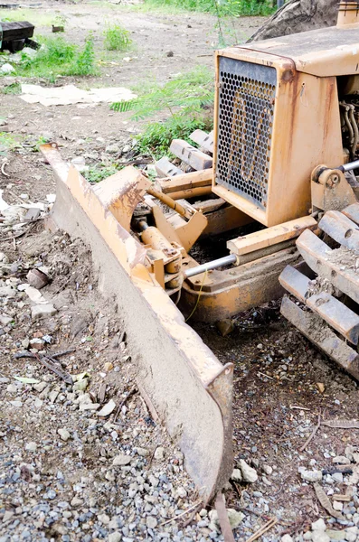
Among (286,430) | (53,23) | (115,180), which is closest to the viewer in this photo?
(286,430)

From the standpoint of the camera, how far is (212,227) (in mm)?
4039

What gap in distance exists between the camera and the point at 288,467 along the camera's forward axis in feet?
9.09

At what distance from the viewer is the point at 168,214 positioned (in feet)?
13.5

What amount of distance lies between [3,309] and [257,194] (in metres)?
1.75

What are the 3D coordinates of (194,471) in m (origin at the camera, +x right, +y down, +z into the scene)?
(0.07, 0.85, 2.55)

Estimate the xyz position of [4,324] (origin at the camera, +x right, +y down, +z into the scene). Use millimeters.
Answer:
(-1077, 330, 3674)

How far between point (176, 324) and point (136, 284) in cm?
41

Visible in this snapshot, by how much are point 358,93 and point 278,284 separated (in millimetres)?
1216

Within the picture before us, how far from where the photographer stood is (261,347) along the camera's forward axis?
3.64 metres

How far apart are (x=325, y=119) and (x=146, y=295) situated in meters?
1.45

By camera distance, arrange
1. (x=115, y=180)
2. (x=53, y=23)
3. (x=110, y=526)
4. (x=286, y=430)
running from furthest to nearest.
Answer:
(x=53, y=23)
(x=115, y=180)
(x=286, y=430)
(x=110, y=526)

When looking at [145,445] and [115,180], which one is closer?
[145,445]

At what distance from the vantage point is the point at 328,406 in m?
3.13

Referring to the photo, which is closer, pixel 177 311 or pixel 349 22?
pixel 177 311

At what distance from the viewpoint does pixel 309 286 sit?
10.1 ft

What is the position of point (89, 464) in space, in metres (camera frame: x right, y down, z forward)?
(-0.40, 0.87, 2.68)

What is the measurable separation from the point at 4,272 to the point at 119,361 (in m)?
1.48

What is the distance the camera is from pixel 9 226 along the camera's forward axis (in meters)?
5.06

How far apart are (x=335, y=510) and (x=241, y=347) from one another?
1.26 metres

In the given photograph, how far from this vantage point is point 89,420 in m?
2.94

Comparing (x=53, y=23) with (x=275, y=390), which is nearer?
(x=275, y=390)

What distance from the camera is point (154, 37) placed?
1360 cm
